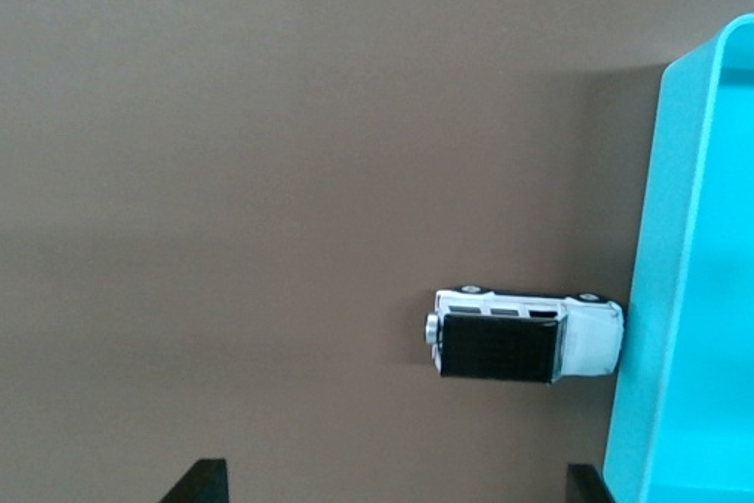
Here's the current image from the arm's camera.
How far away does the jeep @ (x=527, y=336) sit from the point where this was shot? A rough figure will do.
The depth is 14 in.
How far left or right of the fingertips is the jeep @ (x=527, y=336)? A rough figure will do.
I'd say 3 in to the right.
